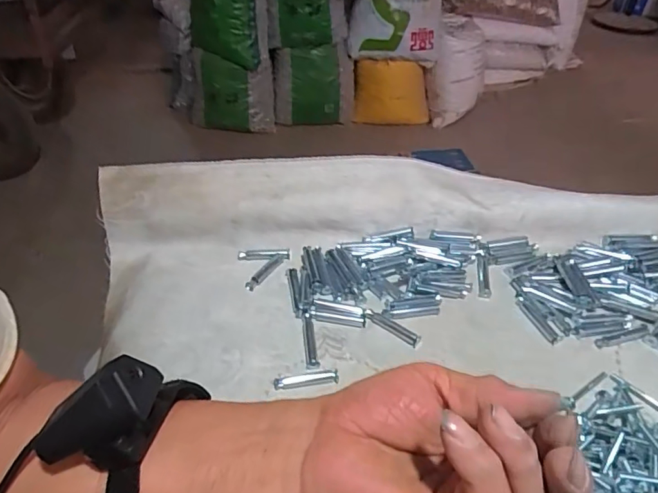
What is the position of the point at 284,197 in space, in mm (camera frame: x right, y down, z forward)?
(-48, -53, 521)

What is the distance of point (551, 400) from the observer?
234mm

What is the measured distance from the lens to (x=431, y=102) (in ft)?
6.845

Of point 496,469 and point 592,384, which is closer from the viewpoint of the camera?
point 496,469

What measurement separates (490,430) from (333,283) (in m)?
0.299

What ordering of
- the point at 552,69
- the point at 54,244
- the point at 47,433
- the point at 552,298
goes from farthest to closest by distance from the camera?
the point at 552,69 > the point at 54,244 > the point at 552,298 > the point at 47,433

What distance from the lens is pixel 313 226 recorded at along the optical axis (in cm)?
53.2

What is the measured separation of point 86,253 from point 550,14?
223.6 cm

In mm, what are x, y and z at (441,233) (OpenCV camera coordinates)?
(128, -15, 546)

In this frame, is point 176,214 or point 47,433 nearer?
point 47,433

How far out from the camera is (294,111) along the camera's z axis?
2003 millimetres

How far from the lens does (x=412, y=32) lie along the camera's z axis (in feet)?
5.805

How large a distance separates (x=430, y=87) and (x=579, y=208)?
5.341 ft

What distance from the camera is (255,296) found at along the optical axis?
48.8 centimetres

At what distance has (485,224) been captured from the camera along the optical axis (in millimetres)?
546

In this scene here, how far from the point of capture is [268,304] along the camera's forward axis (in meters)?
0.483

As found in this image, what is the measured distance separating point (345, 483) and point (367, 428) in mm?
30

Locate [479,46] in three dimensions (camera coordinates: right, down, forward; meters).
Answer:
(0.632, -0.837, 2.024)

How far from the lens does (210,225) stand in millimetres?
526

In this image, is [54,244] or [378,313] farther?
[54,244]

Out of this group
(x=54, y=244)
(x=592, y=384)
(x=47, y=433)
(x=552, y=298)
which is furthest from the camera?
(x=54, y=244)

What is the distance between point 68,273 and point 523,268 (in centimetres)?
125.1

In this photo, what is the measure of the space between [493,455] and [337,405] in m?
0.089
